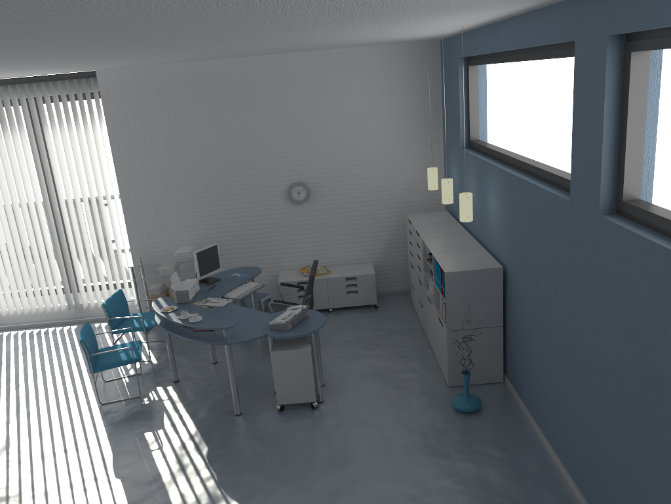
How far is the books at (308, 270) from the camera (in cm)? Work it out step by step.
Edges: (298, 270), (330, 271)
Actual size ≈ 41.5 cm
Size in the image = √((330 - 298)² + (271 - 270)²) = 32 px
Focal length ≈ 580 px
Depth = focal length · actual size / size in the image = 580 · 41.5 / 32 = 752.2 cm
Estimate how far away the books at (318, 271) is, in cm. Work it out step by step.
Edges: (304, 272), (331, 272)
Actual size ≈ 34.9 cm
Size in the image = 331 - 304 = 27 px
Depth = focal length · actual size / size in the image = 580 · 34.9 / 27 = 749.7 cm
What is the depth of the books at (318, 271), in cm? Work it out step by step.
Edges: (301, 269), (329, 269)
Actual size ≈ 35.9 cm
Size in the image = 329 - 301 = 28 px
Depth = focal length · actual size / size in the image = 580 · 35.9 / 28 = 743.6 cm
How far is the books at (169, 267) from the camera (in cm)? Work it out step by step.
Edges: (159, 268), (179, 267)
Actual size ≈ 26.4 cm
Size in the image = √((179 - 159)² + (268 - 267)²) = 20 px
Depth = focal length · actual size / size in the image = 580 · 26.4 / 20 = 765.6 cm
